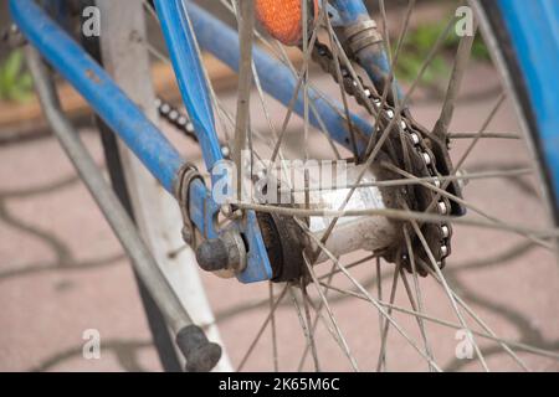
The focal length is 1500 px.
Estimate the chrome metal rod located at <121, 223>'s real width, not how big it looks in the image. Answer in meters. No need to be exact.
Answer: 0.01m.
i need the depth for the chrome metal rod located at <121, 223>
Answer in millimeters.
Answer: 878mm.
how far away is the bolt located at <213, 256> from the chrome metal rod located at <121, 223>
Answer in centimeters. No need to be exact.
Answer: 13cm.
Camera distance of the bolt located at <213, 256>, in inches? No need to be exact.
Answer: 30in.
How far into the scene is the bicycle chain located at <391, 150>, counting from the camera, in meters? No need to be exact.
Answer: 0.78m.
